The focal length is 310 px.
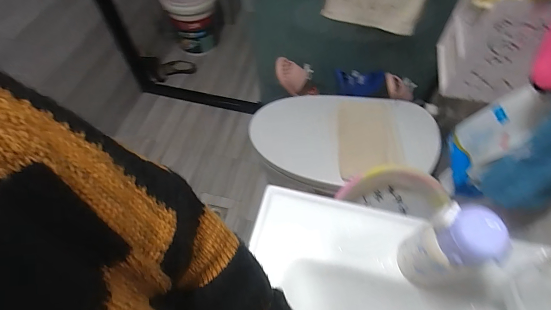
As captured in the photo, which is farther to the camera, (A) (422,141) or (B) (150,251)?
(A) (422,141)

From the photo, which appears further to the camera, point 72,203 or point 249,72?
point 249,72

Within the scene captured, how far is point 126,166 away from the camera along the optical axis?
0.249m

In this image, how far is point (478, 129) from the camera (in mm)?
745

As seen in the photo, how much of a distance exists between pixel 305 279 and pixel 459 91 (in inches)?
23.37

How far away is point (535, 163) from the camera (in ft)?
1.575

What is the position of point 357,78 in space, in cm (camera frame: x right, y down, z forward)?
(35.7, -33.2, 134.6)

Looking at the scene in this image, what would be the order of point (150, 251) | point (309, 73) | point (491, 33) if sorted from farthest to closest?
1. point (309, 73)
2. point (491, 33)
3. point (150, 251)

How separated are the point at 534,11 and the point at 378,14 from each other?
1.763ft

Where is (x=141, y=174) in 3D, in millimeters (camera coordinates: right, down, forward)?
(-110, 16, 257)

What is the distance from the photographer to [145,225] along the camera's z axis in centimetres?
25.3

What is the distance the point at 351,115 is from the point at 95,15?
1.174m

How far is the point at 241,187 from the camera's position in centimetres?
163.1

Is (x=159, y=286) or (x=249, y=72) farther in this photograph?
(x=249, y=72)

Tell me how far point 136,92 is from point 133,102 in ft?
0.198

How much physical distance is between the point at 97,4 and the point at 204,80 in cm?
76.7

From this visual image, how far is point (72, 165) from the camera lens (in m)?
0.206

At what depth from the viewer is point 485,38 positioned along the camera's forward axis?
648mm

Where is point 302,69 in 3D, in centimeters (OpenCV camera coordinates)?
(11.8, -37.9, 137.6)

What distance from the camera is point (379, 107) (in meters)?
1.173

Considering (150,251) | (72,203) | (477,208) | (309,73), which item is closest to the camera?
(72,203)

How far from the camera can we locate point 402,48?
131.9 cm
